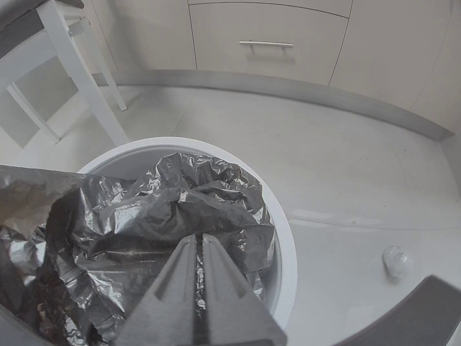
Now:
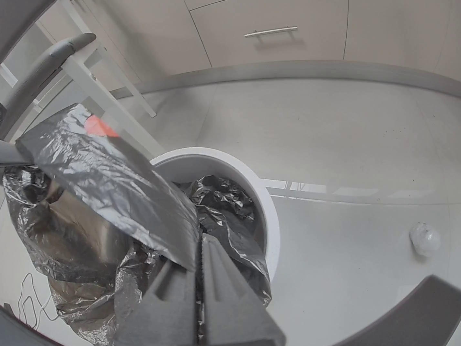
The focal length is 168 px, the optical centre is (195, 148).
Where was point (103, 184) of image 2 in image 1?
moved
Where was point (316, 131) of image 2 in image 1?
[294, 150]
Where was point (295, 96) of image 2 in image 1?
[276, 113]
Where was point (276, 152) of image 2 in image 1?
[253, 166]
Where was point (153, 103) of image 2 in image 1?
[126, 97]
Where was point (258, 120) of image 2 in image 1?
[236, 131]
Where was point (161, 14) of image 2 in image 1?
[158, 2]
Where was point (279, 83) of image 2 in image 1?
[261, 98]
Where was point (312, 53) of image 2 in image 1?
[300, 73]
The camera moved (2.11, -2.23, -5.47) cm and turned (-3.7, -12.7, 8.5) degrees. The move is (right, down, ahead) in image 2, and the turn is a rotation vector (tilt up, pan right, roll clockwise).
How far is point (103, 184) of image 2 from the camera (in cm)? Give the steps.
Same point in image 1: it moved, so can't triangulate
Depth by eye ~ 8.0 cm
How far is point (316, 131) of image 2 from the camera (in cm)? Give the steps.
Same point in image 1: (294, 150)
Lens distortion: too large to triangulate
Depth by eye ~ 42.2 cm
